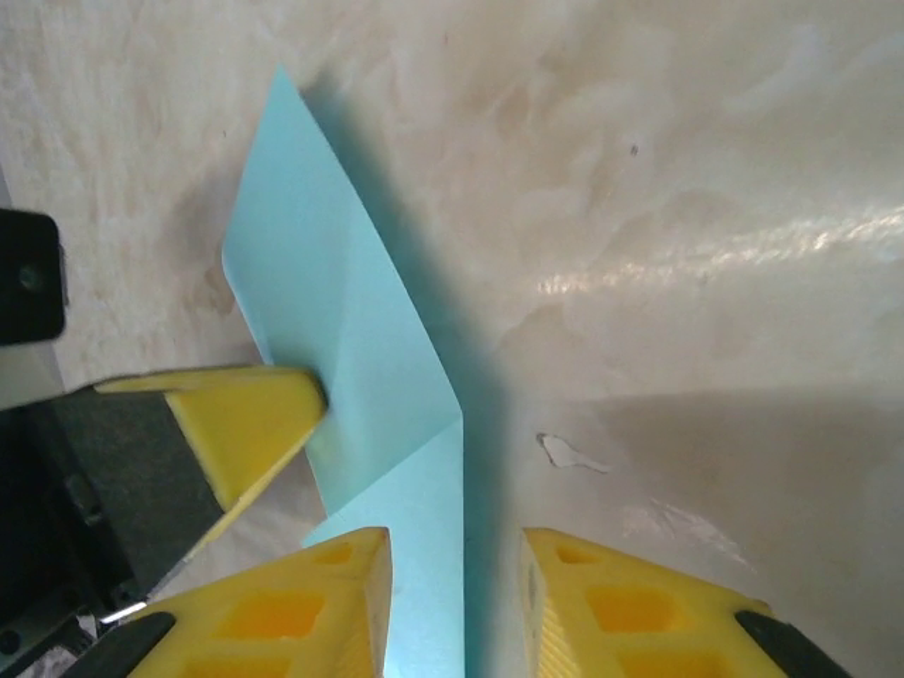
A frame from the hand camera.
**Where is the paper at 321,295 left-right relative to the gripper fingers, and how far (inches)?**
Left: 1.5 in

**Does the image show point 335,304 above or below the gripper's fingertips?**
Above

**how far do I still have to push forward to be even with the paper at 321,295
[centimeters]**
Approximately 8.2 cm

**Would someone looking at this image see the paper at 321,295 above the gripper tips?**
Yes

